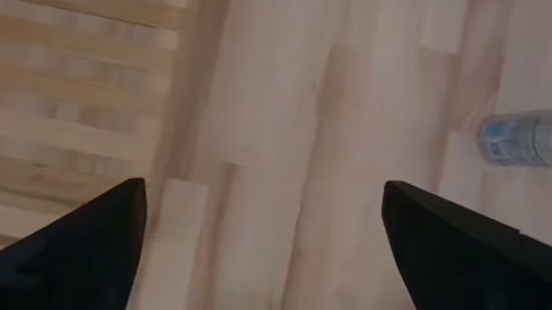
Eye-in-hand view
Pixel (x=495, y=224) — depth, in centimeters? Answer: 9 cm.
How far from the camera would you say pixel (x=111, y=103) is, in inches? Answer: 9 in.
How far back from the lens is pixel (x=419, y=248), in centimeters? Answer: 10 cm.
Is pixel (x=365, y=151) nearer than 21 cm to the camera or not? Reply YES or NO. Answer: NO.
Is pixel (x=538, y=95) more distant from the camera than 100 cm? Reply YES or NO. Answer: NO.
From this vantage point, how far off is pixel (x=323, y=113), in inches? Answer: 17 in.
